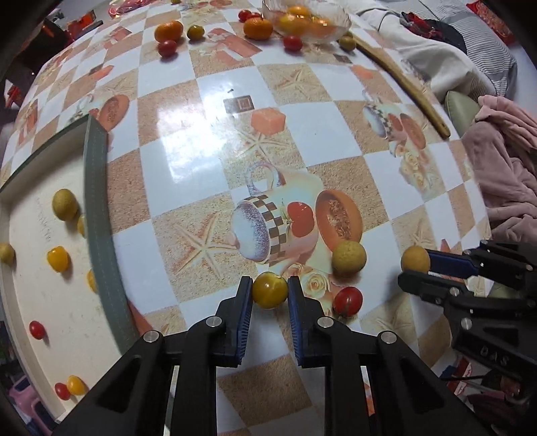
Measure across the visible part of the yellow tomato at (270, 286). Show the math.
Real size ≈ 2.1 cm
Edges: (270, 271), (270, 308)
Size in the image = 308 - 271 = 37 px
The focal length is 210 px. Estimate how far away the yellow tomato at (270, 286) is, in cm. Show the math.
Distance from the camera = focal length × real size / size in the image = 210 × 2.1 / 37 = 11.9 cm
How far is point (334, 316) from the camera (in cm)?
14.8
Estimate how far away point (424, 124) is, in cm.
20.3
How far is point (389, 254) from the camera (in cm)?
16.3
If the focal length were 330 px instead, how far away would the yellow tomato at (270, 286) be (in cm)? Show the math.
Distance from the camera = focal length × real size / size in the image = 330 × 2.1 / 37 = 18.7 cm
